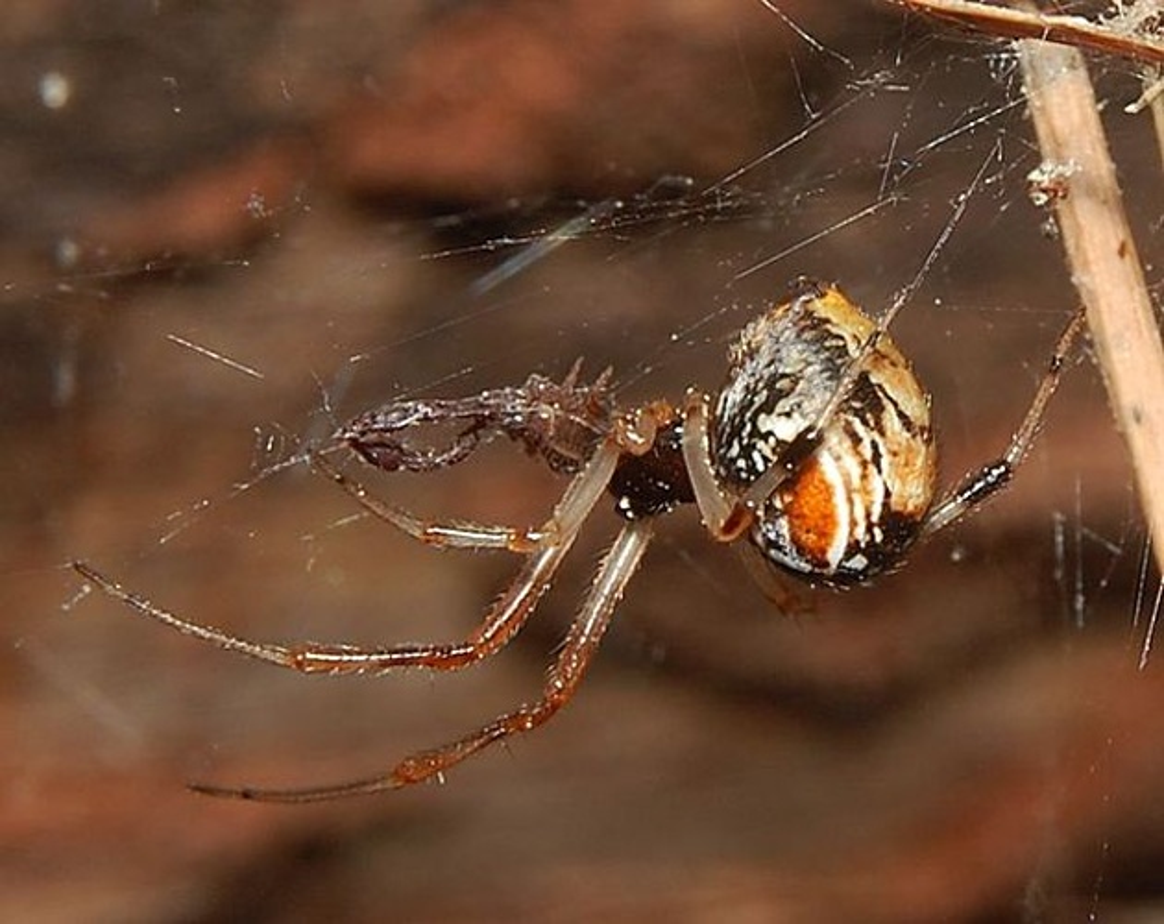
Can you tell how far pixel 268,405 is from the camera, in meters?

Pixel 268,405 has a depth from the camera of 0.043 meters.

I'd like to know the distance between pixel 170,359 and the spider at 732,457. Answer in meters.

The distance of pixel 170,359 from the spider at 732,457 is about 0.013 meters.

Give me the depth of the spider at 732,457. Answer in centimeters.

In camera coordinates, the spider at 732,457 has a depth of 3.3 centimeters.

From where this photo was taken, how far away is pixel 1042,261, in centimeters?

Along the camera's viewing axis, pixel 1042,261 is 4.3 centimeters out.

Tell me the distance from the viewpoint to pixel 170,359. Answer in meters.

Relative to the camera, pixel 170,359 sits at a depth of 0.042 meters.

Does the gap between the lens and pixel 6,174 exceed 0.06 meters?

No.

